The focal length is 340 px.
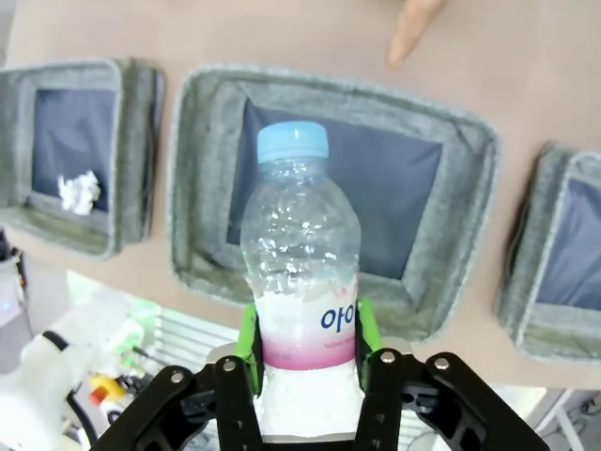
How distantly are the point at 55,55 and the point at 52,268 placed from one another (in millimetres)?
1752

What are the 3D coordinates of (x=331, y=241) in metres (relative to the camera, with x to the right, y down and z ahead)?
(0.012, 0.003, 0.123)

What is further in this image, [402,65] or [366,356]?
[402,65]

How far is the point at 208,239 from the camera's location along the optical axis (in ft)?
1.26

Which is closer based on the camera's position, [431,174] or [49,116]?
[431,174]

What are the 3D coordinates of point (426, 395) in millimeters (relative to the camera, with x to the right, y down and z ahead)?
(41, 51, 96)

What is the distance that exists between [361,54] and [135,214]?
30.0cm

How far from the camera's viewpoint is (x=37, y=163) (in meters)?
0.41

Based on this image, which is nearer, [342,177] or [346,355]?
[346,355]

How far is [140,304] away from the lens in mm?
620

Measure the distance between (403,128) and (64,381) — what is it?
24.33 inches

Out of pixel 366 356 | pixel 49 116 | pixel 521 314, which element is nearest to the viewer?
pixel 366 356

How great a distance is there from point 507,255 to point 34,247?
705mm

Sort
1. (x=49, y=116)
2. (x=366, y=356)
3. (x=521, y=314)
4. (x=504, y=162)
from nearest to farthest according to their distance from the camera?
(x=366, y=356), (x=521, y=314), (x=504, y=162), (x=49, y=116)

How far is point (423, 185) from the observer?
335 mm

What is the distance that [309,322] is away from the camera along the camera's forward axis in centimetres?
12.0

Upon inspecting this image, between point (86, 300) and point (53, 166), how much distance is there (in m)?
0.31

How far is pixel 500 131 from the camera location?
0.31m

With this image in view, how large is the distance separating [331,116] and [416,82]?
0.316 ft

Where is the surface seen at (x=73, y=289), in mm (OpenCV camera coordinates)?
(-503, 123, 644)

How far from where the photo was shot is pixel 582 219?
1.005ft

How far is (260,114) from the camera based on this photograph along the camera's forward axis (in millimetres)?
337

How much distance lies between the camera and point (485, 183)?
0.27m
